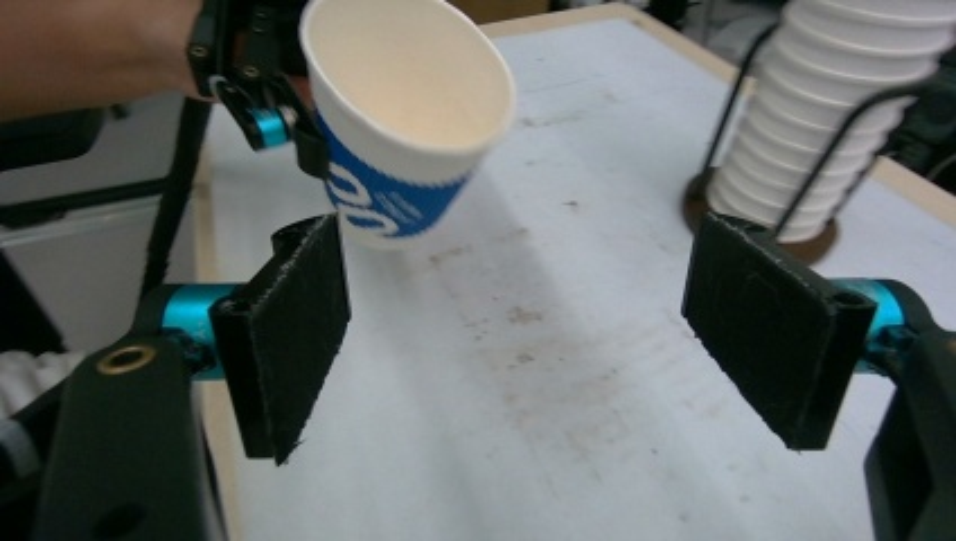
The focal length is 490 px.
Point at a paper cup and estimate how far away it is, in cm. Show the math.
Position in the image: (409, 75)
Opposite edges: (323, 130), (512, 96)
Size in the image = sqrt((512 - 323)^2 + (130 - 96)^2) = 192 px
Real size ≈ 7.6 cm
Distance = focal length * real size / size in the image = 490 * 7.6 / 192 = 19.4 cm
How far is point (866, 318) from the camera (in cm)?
6.9
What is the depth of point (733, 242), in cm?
9.4
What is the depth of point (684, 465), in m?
0.243
